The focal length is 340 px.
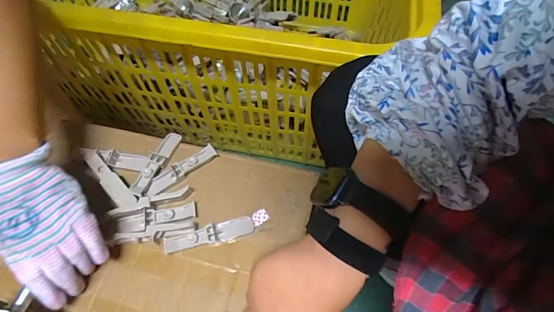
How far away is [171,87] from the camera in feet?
1.999

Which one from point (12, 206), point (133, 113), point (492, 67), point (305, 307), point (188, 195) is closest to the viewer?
point (492, 67)

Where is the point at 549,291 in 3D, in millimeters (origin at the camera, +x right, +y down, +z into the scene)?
(241, 120, 304)

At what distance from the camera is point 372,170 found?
0.914ft

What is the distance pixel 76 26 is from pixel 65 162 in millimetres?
188

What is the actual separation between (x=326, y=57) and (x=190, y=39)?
0.583 ft

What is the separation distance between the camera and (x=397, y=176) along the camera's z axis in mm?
275

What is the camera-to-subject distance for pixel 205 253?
381 mm

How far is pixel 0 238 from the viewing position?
1.016 ft

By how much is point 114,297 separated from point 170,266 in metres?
0.065

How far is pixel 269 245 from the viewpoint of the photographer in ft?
1.251

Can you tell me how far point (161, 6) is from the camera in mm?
970

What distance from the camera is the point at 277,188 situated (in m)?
0.418

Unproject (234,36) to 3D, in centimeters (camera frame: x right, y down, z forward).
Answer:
(-5.5, -15.2, 43.9)

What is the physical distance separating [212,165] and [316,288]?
0.723ft

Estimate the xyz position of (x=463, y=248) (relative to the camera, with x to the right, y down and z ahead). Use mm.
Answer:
(191, 95, 353)

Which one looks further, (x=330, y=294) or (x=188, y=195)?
(x=188, y=195)

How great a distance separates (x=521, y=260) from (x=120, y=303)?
1.353ft

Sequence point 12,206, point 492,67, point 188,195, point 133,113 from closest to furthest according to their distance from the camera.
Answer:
1. point 492,67
2. point 12,206
3. point 188,195
4. point 133,113

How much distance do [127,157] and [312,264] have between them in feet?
0.963

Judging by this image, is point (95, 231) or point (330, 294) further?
point (95, 231)

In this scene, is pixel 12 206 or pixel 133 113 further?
pixel 133 113

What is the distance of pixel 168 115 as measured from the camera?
0.721m
